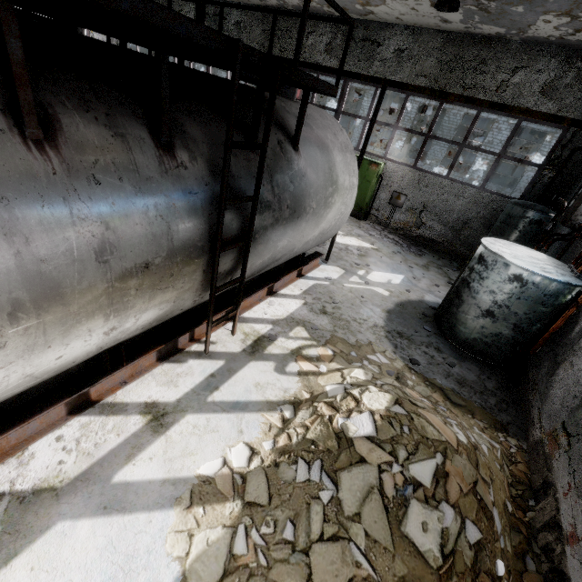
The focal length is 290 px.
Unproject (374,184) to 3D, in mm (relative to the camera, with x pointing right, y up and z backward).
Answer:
(3568, 4581, -12477)

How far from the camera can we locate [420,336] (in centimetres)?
662

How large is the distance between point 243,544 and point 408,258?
9842mm

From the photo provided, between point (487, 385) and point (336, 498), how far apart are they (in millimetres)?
4378

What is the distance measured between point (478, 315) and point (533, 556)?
3.96m

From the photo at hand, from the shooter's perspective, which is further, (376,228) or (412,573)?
(376,228)

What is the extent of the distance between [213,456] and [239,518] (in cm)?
76

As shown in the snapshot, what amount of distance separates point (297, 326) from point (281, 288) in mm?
1309

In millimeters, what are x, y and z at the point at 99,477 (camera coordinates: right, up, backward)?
(-1999, -1952, -3039)

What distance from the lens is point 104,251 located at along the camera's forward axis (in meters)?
2.48

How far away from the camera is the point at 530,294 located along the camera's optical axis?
549 centimetres

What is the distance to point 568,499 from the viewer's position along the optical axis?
3422mm

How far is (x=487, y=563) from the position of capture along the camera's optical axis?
286cm

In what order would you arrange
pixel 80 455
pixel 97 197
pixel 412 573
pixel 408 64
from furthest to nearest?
1. pixel 408 64
2. pixel 80 455
3. pixel 412 573
4. pixel 97 197

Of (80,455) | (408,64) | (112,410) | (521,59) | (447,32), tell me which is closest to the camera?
(80,455)

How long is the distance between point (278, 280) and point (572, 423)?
5.25 m

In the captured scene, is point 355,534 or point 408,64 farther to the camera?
point 408,64

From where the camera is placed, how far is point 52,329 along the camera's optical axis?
241cm

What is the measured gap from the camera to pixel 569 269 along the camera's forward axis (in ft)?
19.7

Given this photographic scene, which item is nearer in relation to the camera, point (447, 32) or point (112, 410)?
point (112, 410)

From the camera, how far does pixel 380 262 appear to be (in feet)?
31.8

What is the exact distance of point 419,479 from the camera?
10.1 feet

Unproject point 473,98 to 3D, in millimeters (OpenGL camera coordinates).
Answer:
(3534, 3728, -5641)
